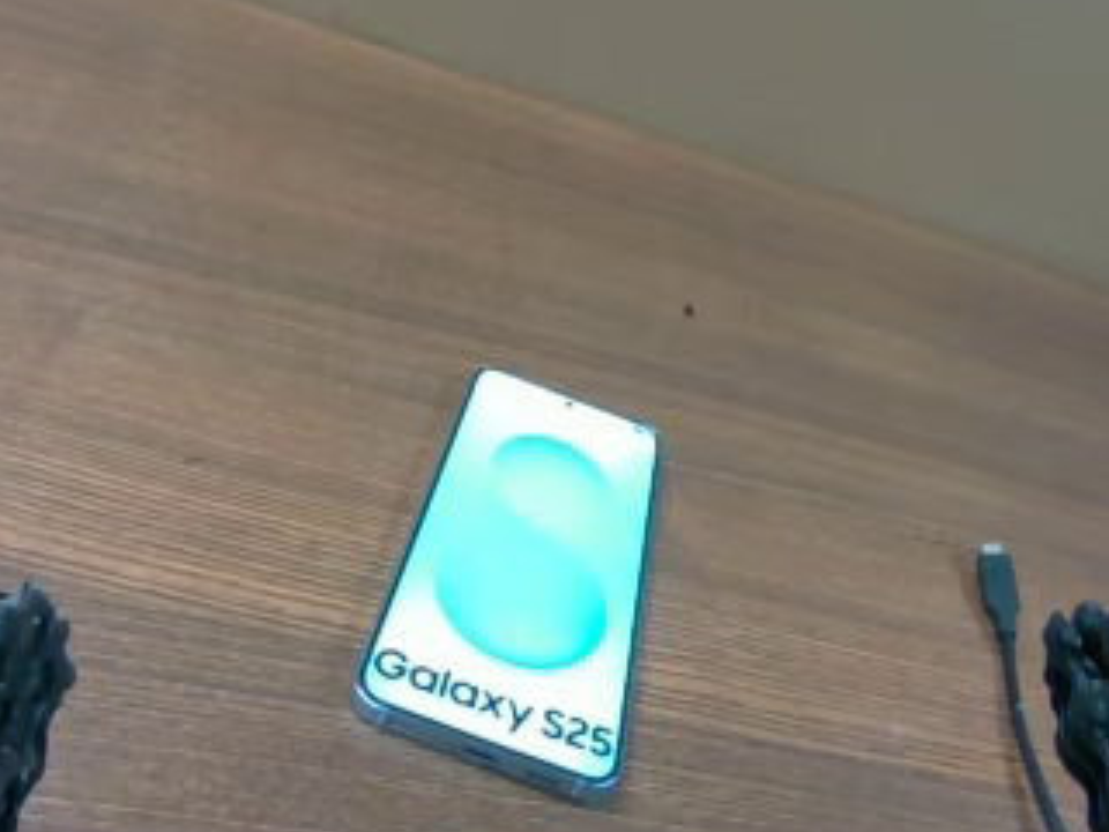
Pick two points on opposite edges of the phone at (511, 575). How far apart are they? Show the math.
Actual span ≈ 6.9 cm
Opposite edges: (412, 538), (639, 623)
Apparent span = √((639 − 412)² + (623 − 538)²) = 242 px
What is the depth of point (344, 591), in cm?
30.2
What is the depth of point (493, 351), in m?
0.42
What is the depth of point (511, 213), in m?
0.51
